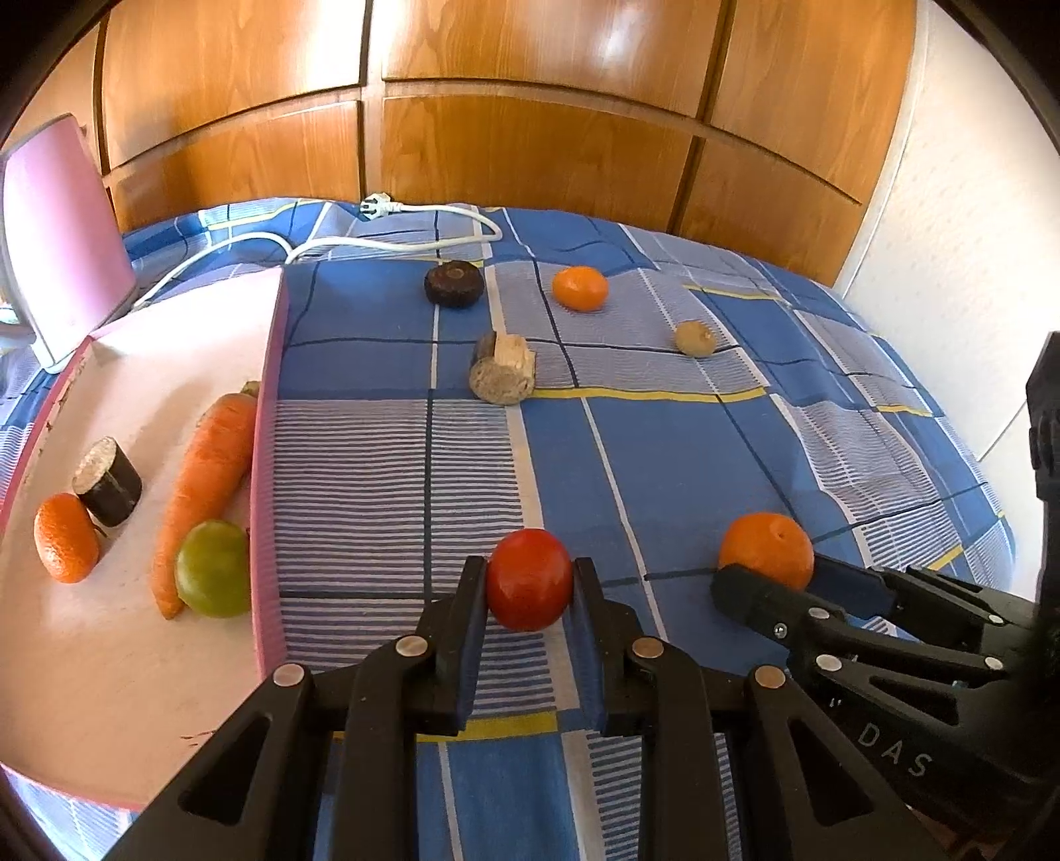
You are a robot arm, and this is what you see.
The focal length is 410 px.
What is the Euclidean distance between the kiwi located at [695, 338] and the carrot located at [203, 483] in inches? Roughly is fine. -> approx. 11 inches
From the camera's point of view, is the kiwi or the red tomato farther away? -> the kiwi
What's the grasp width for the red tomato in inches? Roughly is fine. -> approx. 1 inch
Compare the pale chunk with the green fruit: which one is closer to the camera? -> the green fruit
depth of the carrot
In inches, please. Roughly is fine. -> approx. 5 inches
